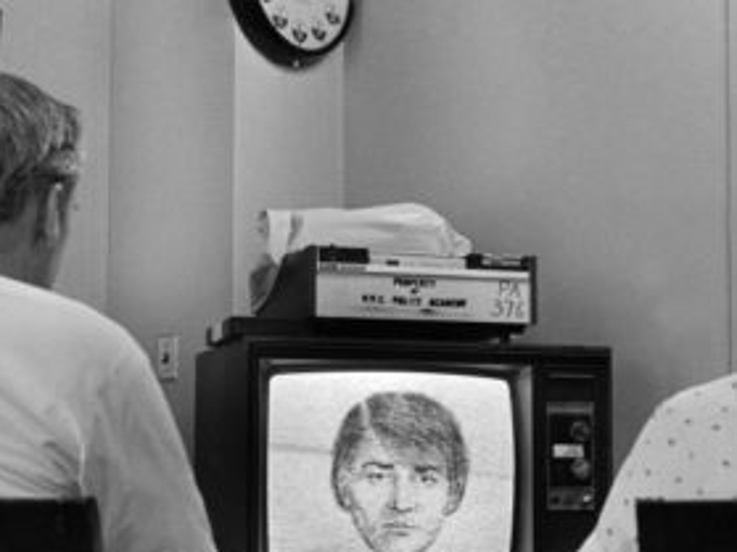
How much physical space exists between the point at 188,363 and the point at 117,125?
0.61 m

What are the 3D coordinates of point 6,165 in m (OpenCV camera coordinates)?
(-0.34, -0.10, 1.59)

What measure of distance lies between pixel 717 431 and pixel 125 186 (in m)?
2.62

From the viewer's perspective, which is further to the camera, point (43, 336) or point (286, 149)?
point (286, 149)

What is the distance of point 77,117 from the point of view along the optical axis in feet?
5.52

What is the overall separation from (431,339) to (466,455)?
0.25 m

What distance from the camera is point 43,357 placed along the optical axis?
1387 millimetres

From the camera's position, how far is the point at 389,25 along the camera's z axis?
4.00 m

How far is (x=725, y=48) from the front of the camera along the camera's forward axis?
342 centimetres

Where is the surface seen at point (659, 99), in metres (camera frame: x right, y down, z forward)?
(0.63, -0.38, 3.52)

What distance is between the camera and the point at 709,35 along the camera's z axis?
3.45 metres

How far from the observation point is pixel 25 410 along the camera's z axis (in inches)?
54.6

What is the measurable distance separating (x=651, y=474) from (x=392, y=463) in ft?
5.19

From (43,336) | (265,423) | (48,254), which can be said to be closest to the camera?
(43,336)

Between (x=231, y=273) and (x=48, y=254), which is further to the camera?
(x=231, y=273)

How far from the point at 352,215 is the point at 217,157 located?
0.55 m

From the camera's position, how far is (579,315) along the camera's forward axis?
3606 mm

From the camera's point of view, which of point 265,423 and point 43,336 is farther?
point 265,423

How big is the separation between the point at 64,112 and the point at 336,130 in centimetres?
241

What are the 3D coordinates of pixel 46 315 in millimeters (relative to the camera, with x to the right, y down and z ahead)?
(-275, 35, 1413)

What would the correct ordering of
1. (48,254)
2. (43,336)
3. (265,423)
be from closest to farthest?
(43,336), (48,254), (265,423)

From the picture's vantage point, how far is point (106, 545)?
56.4 inches

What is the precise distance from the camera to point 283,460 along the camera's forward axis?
9.60 feet
